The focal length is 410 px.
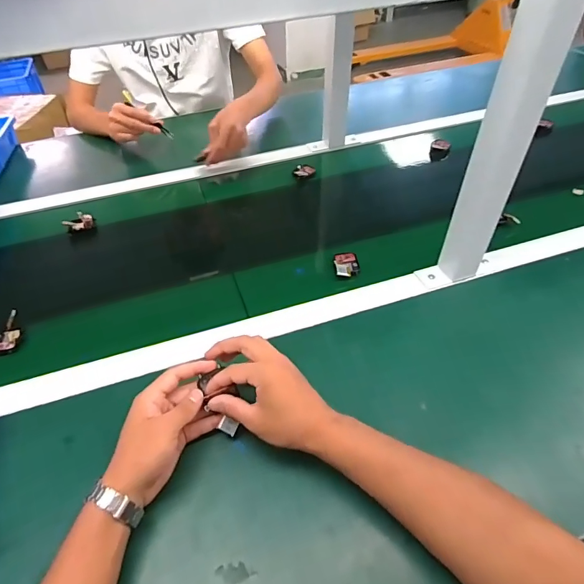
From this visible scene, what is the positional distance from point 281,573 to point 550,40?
0.537 m

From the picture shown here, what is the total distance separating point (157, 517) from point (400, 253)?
58.9cm

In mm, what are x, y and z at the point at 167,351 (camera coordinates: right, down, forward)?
(-166, 76, 539)

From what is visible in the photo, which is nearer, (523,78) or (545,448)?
(523,78)

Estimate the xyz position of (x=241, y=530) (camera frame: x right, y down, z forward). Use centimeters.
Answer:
(-4.9, 21.9, 40.2)

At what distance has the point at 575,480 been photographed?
448 millimetres

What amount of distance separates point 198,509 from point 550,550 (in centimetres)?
29.0

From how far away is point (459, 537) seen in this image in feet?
1.158

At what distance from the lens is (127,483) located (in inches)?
14.41

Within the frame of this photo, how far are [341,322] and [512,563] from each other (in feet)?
0.966

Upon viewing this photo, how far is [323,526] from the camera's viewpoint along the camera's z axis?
40.4cm

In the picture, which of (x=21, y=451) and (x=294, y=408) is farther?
(x=21, y=451)

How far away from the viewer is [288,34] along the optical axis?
7.959 ft

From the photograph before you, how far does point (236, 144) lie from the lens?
756 millimetres

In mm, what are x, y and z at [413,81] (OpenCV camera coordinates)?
(416, -729, 1364)

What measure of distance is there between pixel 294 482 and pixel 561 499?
268 millimetres

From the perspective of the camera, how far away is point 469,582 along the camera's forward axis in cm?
35.1

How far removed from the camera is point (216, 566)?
0.383 meters

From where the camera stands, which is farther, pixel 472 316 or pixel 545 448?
pixel 472 316

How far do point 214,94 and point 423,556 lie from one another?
1.025 metres

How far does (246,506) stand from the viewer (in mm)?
413

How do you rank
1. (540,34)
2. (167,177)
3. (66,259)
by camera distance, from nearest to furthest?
(540,34) → (66,259) → (167,177)

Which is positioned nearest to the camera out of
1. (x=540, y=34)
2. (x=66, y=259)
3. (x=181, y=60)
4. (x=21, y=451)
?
(x=540, y=34)
